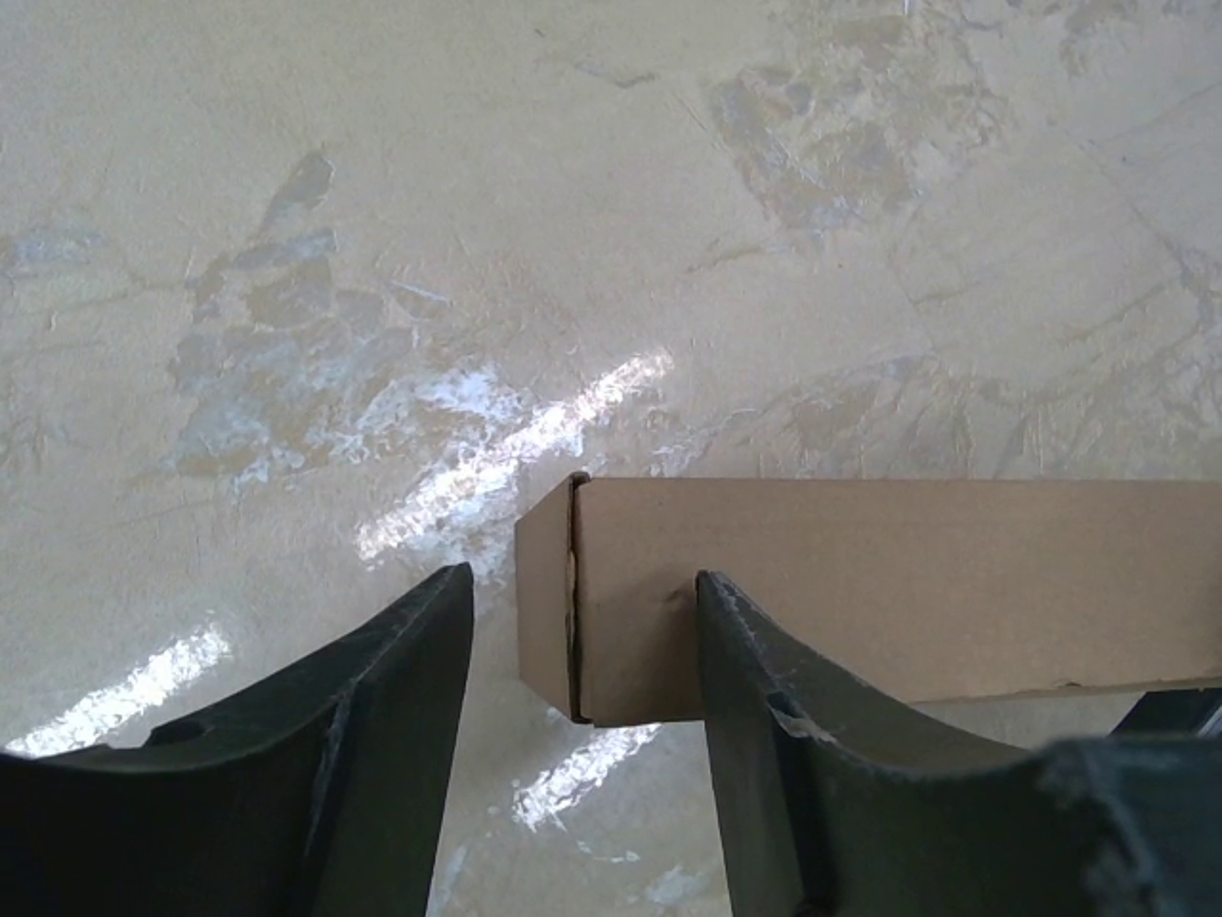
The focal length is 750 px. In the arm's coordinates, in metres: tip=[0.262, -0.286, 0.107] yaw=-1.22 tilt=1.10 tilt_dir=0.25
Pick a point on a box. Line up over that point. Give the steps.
Box: pixel (951, 591)
Spot straight below the gripper: (580, 588)
Gap right in the image ≈ 0.084 m
Gap up in the image ≈ 0.000 m
Image right, in the arm's axes = (cos(yaw), sin(yaw)) = (cos(-1.22), sin(-1.22)) = (0.344, -0.939)
Image up, in the arm's axes = (-sin(yaw), cos(yaw)) = (0.939, 0.344)
Move = gap right · image right + gap up · image up = 0.084 · (0.344, -0.939) + 0.000 · (0.939, 0.344) = (0.029, -0.079) m
Goal = tip + move = (0.262, -0.286) + (0.029, -0.079) = (0.291, -0.365) m
Length of the move = √(0.029² + (-0.079)²) = 0.084 m
Lined up already (within 0.02 m)? 0.084 ≥ 0.02, so no
